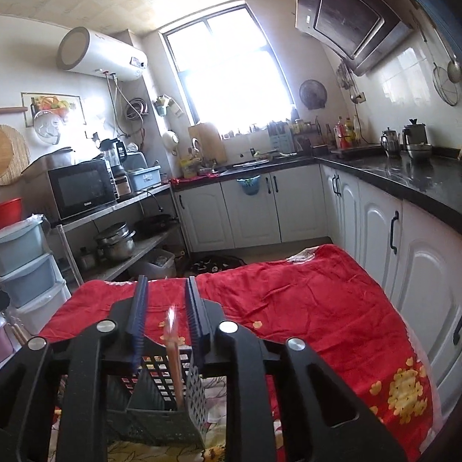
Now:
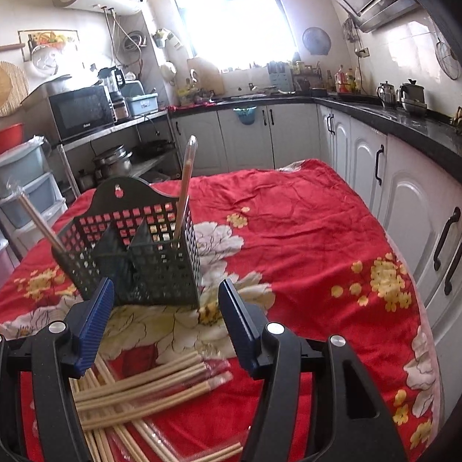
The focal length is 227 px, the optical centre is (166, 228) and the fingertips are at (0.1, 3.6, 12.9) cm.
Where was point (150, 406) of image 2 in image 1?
out of view
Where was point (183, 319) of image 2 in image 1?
out of view
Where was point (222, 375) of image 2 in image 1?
out of view
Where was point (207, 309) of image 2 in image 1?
[213, 453]
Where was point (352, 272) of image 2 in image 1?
[370, 395]
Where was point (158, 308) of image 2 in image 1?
[161, 448]
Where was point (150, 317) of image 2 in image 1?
[152, 457]
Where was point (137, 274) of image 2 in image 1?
[136, 425]
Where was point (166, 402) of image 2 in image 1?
out of view
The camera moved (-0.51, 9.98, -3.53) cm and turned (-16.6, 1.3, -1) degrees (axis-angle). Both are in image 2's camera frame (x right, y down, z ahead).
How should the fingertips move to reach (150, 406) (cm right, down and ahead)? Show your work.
Match in image 1: out of view, so can't triangulate
Depth by eye ≈ 16.6 cm
Right of the camera ≈ -1.5 cm
Down from the camera ≈ 17.1 cm
From the fingertips = (right, down, depth) − fingertips = (-1.5, 17.1, 16.6) − (0.1, 3.6, 12.9) = (-1.6, 13.5, 3.7) cm
Is that point where the fingertips would close? no
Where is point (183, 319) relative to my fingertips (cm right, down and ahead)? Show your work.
Match in image 1: out of view, so can't triangulate
Depth by eye ≈ 24.9 cm
Right of the camera ≈ 2.0 cm
Down from the camera ≈ 10.7 cm
From the fingertips = (right, down, depth) − fingertips = (2.0, 10.7, 24.9) − (0.1, 3.6, 12.9) = (1.9, 7.1, 12.0) cm
Is that point where the fingertips would close? no
